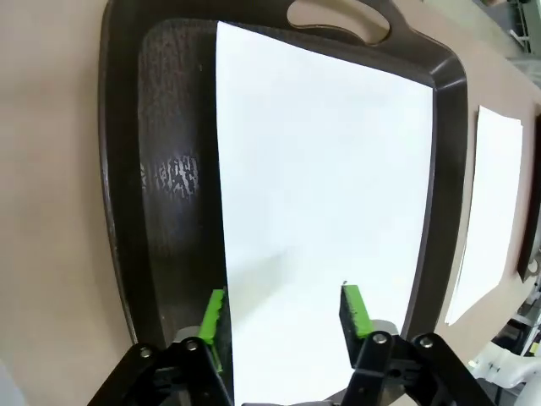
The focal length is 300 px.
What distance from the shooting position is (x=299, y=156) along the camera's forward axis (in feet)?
0.622

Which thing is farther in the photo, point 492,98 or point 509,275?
point 509,275

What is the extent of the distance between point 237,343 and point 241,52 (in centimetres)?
18.8

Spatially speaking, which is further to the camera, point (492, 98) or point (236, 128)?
point (492, 98)

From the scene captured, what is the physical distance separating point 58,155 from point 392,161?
23.1 cm

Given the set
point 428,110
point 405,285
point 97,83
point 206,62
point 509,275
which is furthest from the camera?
point 509,275

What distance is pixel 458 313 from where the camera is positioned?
0.393m

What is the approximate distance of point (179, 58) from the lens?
0.140m

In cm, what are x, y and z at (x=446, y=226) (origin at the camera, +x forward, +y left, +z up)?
(27.0, -17.0, -0.8)

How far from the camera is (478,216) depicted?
346mm

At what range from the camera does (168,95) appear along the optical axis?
14.3 cm

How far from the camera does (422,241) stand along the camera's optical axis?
0.279m

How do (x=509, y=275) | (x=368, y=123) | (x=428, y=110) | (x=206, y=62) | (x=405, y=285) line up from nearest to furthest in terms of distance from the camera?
(x=206, y=62) → (x=368, y=123) → (x=428, y=110) → (x=405, y=285) → (x=509, y=275)

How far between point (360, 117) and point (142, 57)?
0.150 meters

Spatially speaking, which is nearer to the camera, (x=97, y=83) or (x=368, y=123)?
(x=97, y=83)

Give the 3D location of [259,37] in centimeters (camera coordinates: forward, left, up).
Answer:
(15.7, 1.0, 10.5)

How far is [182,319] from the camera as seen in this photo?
17.7 centimetres

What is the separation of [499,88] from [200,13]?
0.413 metres

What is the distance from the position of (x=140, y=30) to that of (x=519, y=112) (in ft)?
1.839

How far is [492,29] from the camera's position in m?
1.826

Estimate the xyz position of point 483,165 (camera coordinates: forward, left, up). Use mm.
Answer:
(328, -271, 68)

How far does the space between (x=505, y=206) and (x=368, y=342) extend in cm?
46.8

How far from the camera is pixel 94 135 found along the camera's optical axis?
130mm
